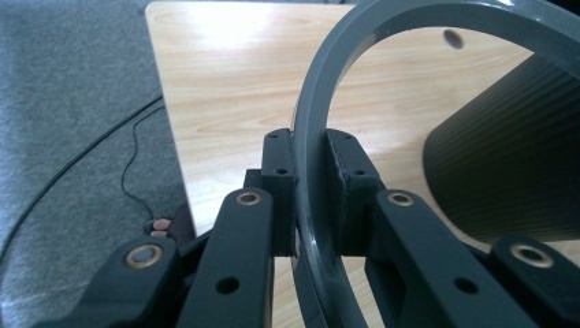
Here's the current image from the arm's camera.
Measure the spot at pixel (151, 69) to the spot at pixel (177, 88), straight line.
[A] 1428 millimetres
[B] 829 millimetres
B

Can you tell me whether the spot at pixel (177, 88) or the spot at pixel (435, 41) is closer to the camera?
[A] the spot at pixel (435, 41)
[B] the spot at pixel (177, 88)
B

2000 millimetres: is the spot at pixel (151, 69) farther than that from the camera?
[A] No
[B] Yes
A

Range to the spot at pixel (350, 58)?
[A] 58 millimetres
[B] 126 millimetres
B

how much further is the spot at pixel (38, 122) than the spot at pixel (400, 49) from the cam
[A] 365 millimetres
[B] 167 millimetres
A

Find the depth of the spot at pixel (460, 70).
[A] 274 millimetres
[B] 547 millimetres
B

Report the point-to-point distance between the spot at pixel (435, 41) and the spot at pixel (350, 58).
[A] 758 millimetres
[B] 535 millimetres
B

